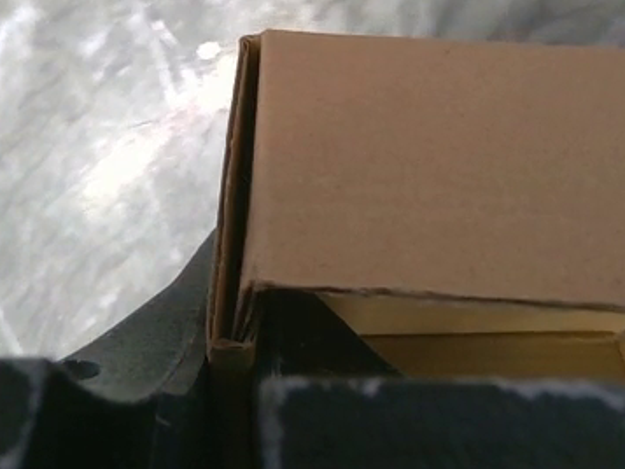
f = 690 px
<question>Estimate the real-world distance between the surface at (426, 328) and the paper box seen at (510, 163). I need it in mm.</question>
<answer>The direct distance between the surface at (426, 328) and the paper box seen at (510, 163) works out to 96 mm.</answer>
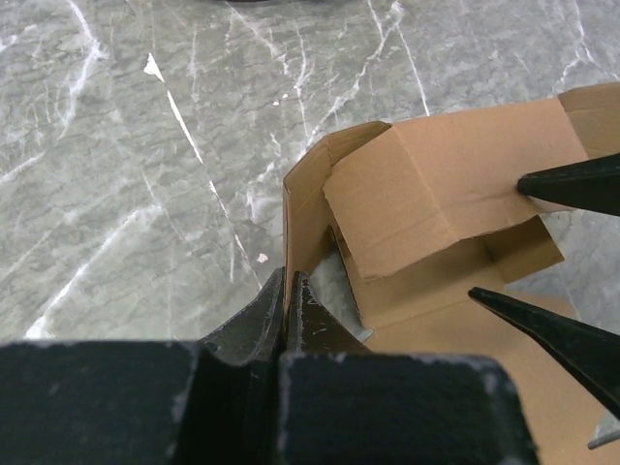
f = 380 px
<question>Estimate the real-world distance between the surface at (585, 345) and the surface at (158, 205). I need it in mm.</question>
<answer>The direct distance between the surface at (585, 345) and the surface at (158, 205) works out to 215 mm.</answer>
